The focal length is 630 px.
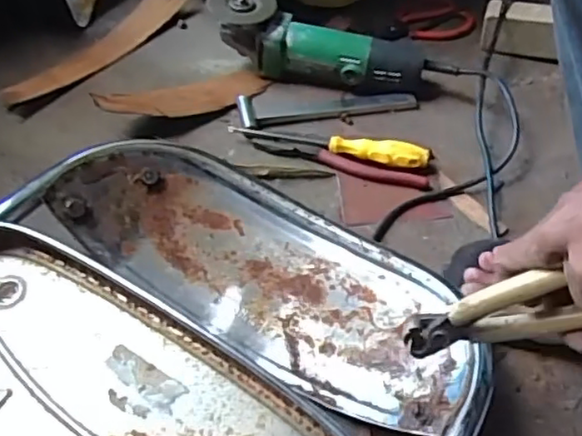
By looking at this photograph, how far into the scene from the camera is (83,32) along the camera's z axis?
852 millimetres

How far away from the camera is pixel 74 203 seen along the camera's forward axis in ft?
1.874

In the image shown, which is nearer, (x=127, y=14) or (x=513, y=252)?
(x=513, y=252)

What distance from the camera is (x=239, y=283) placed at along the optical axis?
0.588 meters

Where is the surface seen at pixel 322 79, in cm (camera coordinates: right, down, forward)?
(3.9, -16.9, 77.6)

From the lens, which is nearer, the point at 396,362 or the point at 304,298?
the point at 396,362

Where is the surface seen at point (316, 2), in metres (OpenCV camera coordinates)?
(0.036, -0.301, 0.885)

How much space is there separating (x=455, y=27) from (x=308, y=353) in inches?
21.32

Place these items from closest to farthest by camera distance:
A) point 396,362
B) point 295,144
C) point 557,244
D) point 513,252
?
point 557,244 → point 513,252 → point 396,362 → point 295,144

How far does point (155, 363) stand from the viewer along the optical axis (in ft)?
1.463

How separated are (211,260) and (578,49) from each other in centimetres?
35.6

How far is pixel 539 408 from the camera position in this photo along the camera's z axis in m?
0.522

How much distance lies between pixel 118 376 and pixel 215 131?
362 mm

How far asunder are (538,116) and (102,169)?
0.508m

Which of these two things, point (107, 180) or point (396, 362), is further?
point (107, 180)

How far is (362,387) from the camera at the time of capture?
508 mm

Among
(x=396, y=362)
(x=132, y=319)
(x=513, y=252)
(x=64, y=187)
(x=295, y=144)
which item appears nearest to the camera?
(x=513, y=252)

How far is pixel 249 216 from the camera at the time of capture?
2.038 feet

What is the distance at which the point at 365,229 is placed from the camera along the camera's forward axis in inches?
25.03

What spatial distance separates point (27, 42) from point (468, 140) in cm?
56.7

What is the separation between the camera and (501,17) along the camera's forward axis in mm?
801

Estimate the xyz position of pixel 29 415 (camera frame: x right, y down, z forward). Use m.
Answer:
(-0.175, 0.133, 0.432)

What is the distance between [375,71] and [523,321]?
416 mm
